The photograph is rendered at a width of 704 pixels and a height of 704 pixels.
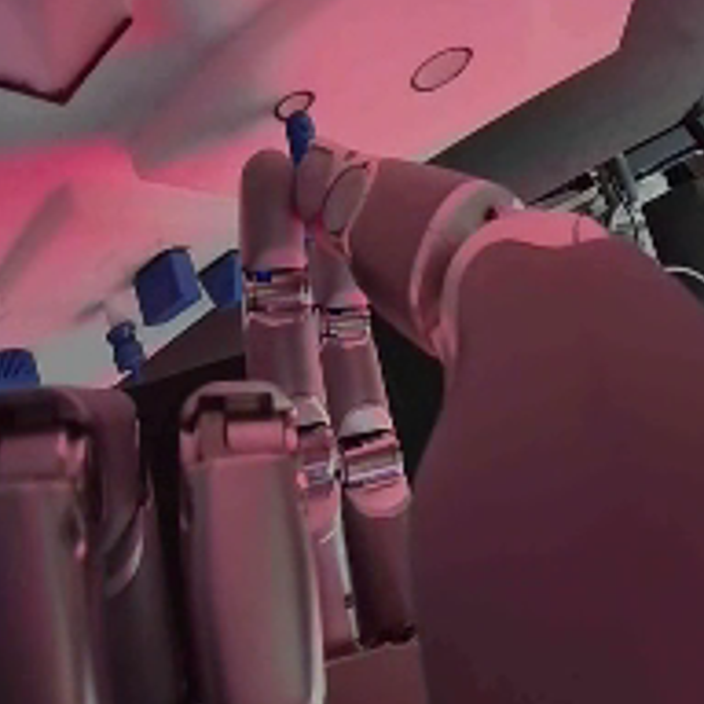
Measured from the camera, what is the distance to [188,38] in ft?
0.327

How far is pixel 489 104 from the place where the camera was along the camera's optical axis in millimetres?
210

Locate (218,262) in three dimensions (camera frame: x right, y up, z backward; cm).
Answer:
(-5.9, 3.1, -21.5)

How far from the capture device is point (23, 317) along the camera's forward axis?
0.174m

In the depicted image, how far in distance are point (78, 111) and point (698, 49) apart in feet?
1.239

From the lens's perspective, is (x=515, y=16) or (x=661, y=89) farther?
(x=661, y=89)

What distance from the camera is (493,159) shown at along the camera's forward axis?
0.327 m

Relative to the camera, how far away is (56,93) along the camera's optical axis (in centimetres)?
6.7

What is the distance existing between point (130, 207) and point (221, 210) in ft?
0.125

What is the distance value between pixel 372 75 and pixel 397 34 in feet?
0.054

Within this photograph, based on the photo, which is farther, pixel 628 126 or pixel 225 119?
pixel 628 126

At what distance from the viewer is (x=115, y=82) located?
100mm

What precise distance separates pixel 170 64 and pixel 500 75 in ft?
0.434

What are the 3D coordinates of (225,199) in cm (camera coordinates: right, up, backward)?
(-4.5, 4.2, -17.0)

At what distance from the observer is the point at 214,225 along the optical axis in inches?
7.24

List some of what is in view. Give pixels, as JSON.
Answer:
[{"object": "small blue peg", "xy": [298, 141]}]

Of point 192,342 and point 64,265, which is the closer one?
point 64,265

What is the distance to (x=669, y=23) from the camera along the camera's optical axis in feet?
0.708
